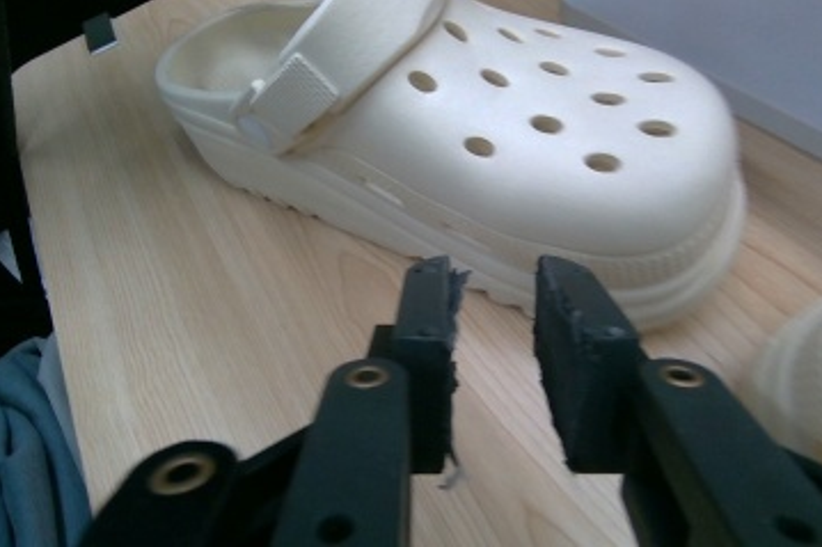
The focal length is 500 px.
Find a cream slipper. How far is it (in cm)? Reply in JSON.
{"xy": [493, 138], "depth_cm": 15.3}
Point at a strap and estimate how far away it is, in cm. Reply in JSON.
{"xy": [360, 30], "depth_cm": 15.8}
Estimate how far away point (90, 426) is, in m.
0.198
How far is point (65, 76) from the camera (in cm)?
34.7
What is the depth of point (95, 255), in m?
0.248
